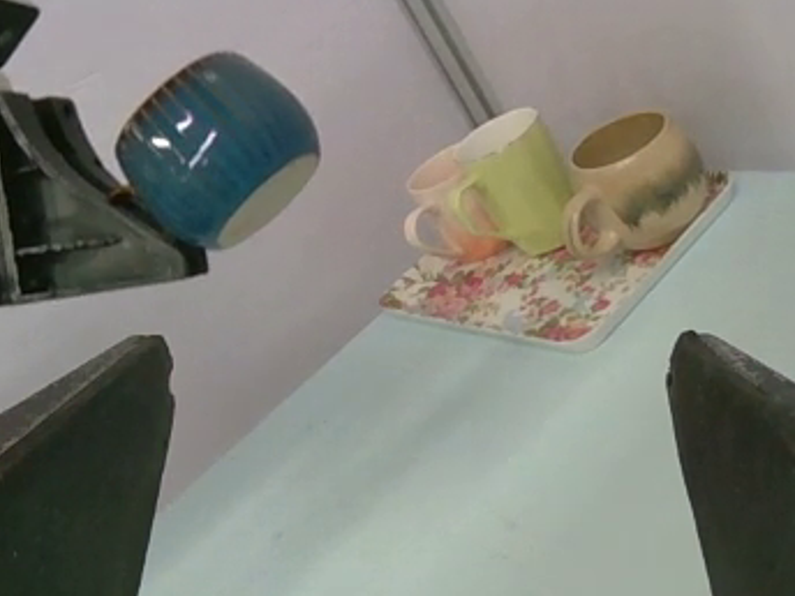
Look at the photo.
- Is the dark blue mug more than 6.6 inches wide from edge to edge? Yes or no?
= no
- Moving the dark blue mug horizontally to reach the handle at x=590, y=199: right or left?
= right
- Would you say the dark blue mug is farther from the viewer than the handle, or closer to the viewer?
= closer
